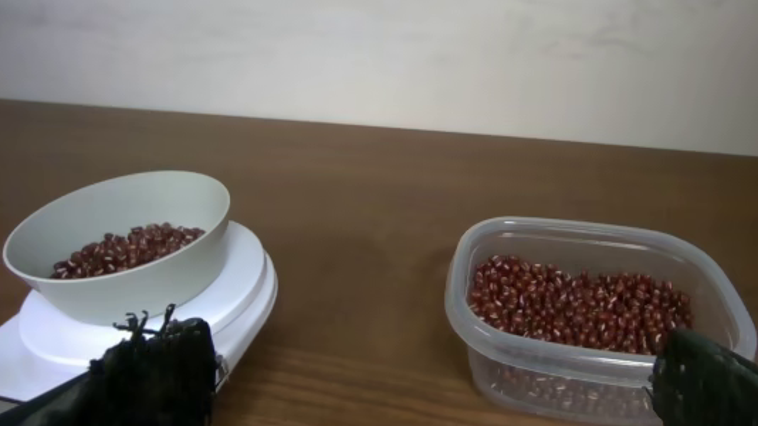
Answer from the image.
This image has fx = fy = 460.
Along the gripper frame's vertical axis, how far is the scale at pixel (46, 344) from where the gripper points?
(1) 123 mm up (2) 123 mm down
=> 2
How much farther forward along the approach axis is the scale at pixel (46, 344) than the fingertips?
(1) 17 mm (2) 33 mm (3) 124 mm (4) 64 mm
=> 3
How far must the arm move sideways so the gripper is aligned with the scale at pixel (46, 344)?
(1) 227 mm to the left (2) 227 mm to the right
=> 1
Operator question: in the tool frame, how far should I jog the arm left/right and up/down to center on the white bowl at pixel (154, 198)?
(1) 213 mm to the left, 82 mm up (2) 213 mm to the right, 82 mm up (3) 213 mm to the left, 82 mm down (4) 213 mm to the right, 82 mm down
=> 3
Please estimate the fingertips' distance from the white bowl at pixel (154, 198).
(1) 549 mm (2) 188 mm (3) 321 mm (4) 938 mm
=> 3
